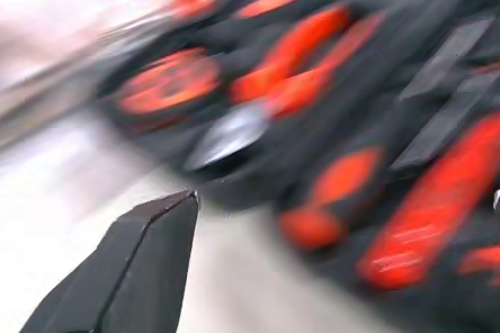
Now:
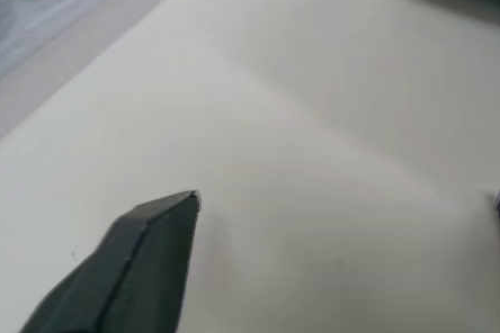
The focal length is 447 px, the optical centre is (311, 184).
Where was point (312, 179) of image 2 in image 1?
out of view
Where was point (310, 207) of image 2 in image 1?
out of view
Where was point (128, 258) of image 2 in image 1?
on the gripper
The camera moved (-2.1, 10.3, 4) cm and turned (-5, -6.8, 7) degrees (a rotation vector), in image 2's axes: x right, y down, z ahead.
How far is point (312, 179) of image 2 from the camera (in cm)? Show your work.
In image 1: out of view, so can't triangulate
Depth by eye ≈ 11.7 cm
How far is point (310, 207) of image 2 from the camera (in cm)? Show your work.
In image 1: out of view, so can't triangulate
Depth by eye ≈ 11.2 cm
